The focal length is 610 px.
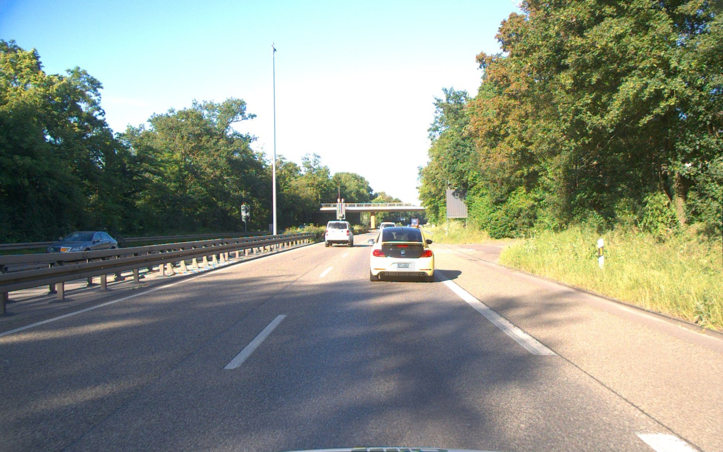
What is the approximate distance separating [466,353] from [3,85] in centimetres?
4368

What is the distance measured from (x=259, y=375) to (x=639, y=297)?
8.46 metres

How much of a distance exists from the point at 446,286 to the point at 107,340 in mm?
9425

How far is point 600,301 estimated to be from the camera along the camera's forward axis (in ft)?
42.4

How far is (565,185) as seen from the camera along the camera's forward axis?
28.7 meters

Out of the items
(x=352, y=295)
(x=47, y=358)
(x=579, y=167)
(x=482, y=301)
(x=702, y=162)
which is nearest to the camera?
(x=47, y=358)

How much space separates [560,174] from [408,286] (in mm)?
15318

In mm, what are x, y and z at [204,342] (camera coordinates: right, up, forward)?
(-2169, -1529, 8100)

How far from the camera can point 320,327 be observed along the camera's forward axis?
9353 millimetres

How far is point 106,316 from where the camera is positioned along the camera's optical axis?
1038cm

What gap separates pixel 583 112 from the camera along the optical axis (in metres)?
16.8

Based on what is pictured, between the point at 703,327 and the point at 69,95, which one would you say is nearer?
the point at 703,327

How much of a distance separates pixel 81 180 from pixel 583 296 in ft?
131

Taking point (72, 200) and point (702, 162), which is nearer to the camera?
point (702, 162)

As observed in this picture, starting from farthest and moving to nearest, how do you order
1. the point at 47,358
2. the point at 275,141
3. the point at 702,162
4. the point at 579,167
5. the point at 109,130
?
the point at 109,130, the point at 275,141, the point at 579,167, the point at 702,162, the point at 47,358

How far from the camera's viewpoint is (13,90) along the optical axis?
4135 cm

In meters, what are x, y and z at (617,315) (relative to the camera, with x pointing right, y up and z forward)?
(4.42, -1.57, 10.74)

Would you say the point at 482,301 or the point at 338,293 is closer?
the point at 482,301

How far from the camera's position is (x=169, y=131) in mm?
76511

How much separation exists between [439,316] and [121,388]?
19.6 feet

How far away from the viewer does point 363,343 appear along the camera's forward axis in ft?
26.7

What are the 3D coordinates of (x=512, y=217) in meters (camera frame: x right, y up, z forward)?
(10.45, 0.30, 43.83)

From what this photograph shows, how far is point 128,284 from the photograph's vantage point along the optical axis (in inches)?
666
